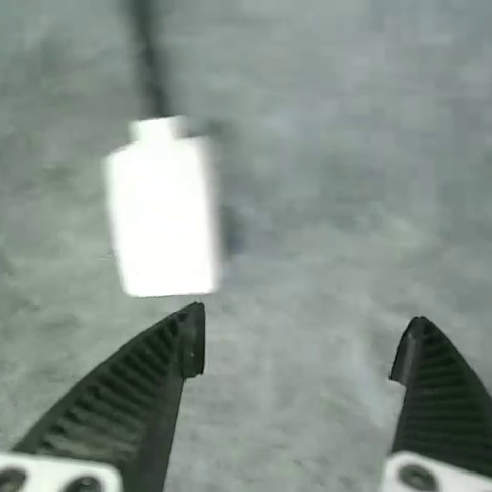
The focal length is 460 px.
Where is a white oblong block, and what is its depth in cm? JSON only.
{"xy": [164, 211], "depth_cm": 14.1}
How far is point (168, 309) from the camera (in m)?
0.176
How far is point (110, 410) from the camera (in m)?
0.090
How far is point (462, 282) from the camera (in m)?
0.170
